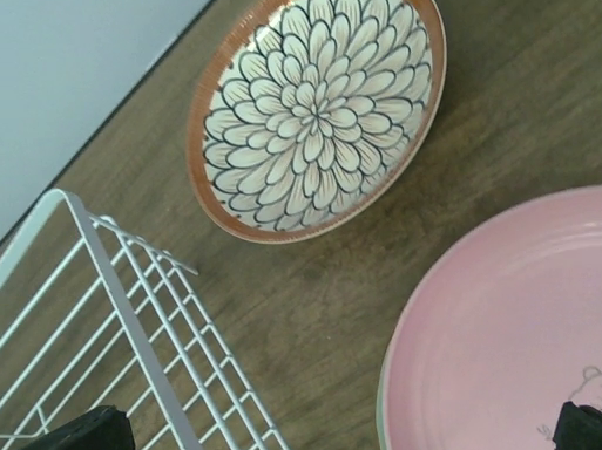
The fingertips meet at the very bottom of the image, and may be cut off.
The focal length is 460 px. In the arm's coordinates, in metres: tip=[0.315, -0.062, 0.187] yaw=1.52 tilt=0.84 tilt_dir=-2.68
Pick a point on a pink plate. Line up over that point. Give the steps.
Pink plate: at (576, 298)
Going straight down, the gripper lands at: (493, 411)
Offset right in the picture ≈ 0.043 m
Offset up in the picture ≈ 0.052 m
Picture right, in the arm's axes = (cos(yaw), sin(yaw)) = (cos(1.52), sin(1.52)) = (0.051, 0.999)
Picture up, in the arm's axes = (-sin(yaw), cos(yaw)) = (-0.999, 0.051)
Move = offset right · picture right + offset up · picture up = 0.043 · (0.051, 0.999) + 0.052 · (-0.999, 0.051) = (-0.050, 0.046) m
Target = tip + move = (0.315, -0.062) + (-0.050, 0.046) = (0.265, -0.016) m
Length of the move = √((-0.050)² + 0.046²) = 0.068 m
Already lined up (within 0.02 m)? 0.068 ≥ 0.02, so no
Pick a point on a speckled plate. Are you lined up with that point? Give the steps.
Speckled plate: at (318, 95)
Going straight down, the gripper lands at: (493, 411)
Offset right in the picture ≈ -0.106 m
Offset up in the picture ≈ 0.222 m
Picture right, in the arm's axes = (cos(yaw), sin(yaw)) = (cos(1.52), sin(1.52)) = (0.051, 0.999)
Picture up, in the arm's axes = (-sin(yaw), cos(yaw)) = (-0.999, 0.051)
Move = offset right · picture right + offset up · picture up = -0.106 · (0.051, 0.999) + 0.222 · (-0.999, 0.051) = (-0.227, -0.095) m
Target = tip + move = (0.315, -0.062) + (-0.227, -0.095) = (0.088, -0.157) m
Length of the move = √((-0.227)² + (-0.095)²) = 0.246 m
Lined up (within 0.02 m)? 0.246 ≥ 0.02, so no
